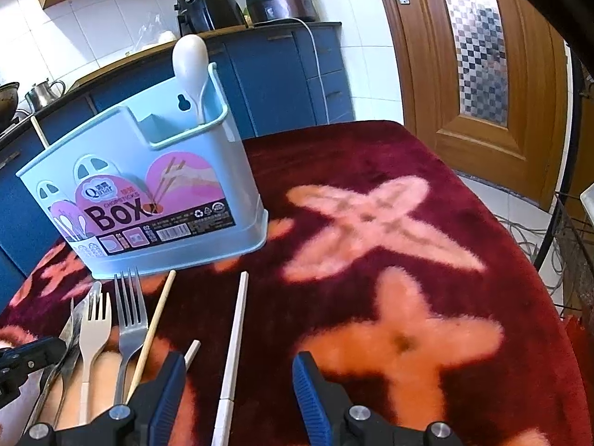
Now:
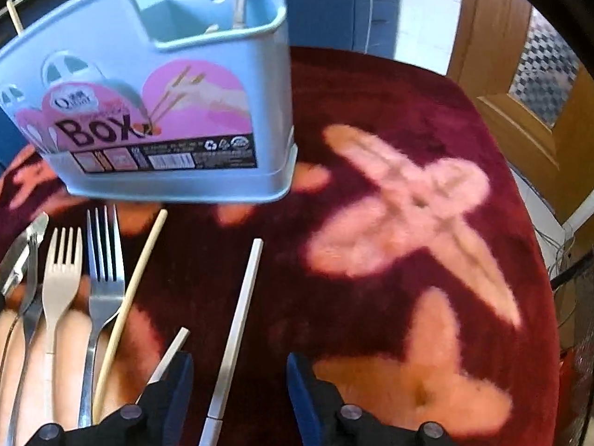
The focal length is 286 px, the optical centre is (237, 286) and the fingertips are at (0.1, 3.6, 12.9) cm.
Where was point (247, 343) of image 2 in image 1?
[246, 339]
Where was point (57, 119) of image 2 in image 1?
[86, 207]
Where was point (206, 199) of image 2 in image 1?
[204, 260]
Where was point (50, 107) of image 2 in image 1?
[82, 196]
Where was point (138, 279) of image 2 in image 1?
[158, 319]
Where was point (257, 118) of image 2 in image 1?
[225, 186]
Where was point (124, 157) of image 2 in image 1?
[138, 235]
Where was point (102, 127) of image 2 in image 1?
[120, 211]
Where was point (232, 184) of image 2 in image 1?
[220, 243]
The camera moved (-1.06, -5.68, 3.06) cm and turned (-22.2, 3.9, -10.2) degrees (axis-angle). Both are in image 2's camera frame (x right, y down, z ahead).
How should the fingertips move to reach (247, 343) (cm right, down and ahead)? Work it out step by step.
In image 1: (246, 339)
Lens distortion: small
Corrected for the turn = (246, 339) rotated by (22.2, -3.9, 10.2) degrees = (227, 226)
Disparity in y = 226 − 343 = -117 px
Pixels from centre = 226 − 286 = -60 px
Depth = (focal length × move down − pixels from centre × move ahead) ÷ disparity = (286 × (-5.68) − (-60) × 3.06) ÷ (-117) = (-1624.48 − (-183.6)) ÷ (-117) = -1440.88 ÷ (-117) = 12.3 cm
Right of the camera = (x − centre x) × depth ÷ focal length = (247 − 237) × 12.3 ÷ 286 = 0.4 cm
Down from the camera = (y − centre y) × depth ÷ focal length = (343 − 286) × 12.3 ÷ 286 = 2.5 cm
From the fingertips = (right, down, depth) − fingertips = (0.4, 2.5, 12.3) − (0.1, 3.6, 12.9) = (0.3, -1.1, -0.6) cm
Between the fingers? maybe
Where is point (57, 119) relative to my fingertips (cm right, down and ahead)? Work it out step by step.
In image 1: (86, 207)
Lens distortion: too large to triangulate
Depth ≈ 11.9 cm
Right of the camera ≈ -10.4 cm
Down from the camera ≈ -9.6 cm
From the fingertips = (right, down, depth) − fingertips = (-10.4, -9.6, 11.9) − (0.1, 3.6, 12.9) = (-10.5, -13.2, -1.0) cm
Between the fingers? no
